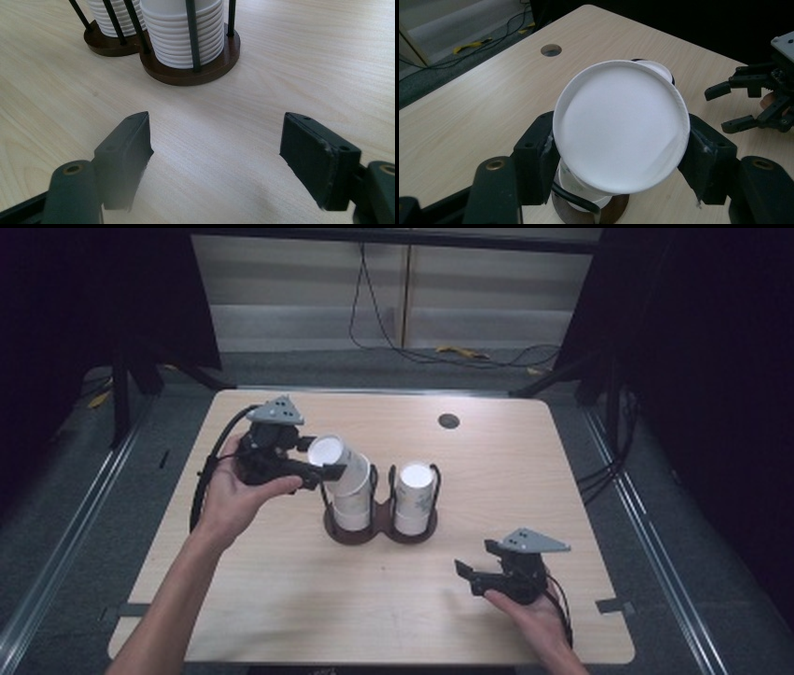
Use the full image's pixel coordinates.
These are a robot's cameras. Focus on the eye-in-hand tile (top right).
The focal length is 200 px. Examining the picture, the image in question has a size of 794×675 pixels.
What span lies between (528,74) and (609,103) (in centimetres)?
38.3

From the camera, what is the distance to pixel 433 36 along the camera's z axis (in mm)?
1514

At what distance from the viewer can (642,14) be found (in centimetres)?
76.4

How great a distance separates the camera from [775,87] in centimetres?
29.7

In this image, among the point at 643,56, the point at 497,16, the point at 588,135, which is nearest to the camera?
the point at 588,135

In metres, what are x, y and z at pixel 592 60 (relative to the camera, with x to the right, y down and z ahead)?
(-0.010, -0.119, 0.465)

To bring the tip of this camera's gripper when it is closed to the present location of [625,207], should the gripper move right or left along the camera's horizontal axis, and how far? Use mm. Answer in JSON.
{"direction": "right", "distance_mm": 30}

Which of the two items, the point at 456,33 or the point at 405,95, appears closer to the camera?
the point at 405,95

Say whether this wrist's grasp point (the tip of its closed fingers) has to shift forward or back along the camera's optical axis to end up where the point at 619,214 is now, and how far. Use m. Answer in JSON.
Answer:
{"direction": "forward", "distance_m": 0.147}

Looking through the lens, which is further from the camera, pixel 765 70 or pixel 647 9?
pixel 647 9

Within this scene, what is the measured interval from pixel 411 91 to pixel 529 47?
1.229 meters

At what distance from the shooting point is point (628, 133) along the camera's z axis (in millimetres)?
79

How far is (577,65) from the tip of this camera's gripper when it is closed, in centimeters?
36.1

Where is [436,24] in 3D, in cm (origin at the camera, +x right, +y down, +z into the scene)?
(-121.7, -66.3, 152.4)

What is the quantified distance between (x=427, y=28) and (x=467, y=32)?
253 millimetres

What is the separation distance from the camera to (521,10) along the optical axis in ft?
6.247

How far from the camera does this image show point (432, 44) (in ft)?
4.891

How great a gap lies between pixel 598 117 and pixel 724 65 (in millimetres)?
512

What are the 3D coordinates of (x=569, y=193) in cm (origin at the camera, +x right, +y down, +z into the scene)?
(-2.1, 6.5, 16.1)

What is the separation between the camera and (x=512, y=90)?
397 mm

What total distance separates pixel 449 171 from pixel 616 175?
31.8 centimetres

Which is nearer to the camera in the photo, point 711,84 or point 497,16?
point 711,84

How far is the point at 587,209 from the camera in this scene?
16.0 cm

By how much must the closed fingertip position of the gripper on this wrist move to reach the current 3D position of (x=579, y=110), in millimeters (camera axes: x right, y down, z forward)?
(-17, -8, -31)

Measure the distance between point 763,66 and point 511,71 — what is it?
1.500 feet

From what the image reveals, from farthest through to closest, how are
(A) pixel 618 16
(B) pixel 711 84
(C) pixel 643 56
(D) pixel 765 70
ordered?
1. (A) pixel 618 16
2. (C) pixel 643 56
3. (B) pixel 711 84
4. (D) pixel 765 70

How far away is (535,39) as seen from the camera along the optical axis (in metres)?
0.504
